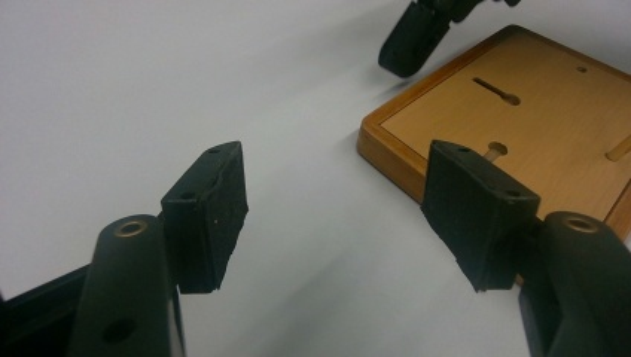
- What is the depth value of the point at (142, 148)?
- 18.2 cm
- The point at (456, 150) or the point at (597, 73): which one is farther away from the camera?
- the point at (597, 73)
- Say the depth of the point at (289, 122).
- 20.0 cm
- Which has more distance from the camera: the point at (402, 342) or the point at (563, 29)?
- the point at (563, 29)
- Distance between the point at (402, 342) and the point at (597, 73) please
- 21.7 cm
- What's the distance to the point at (314, 301) from the camera position?
- 13.6 cm
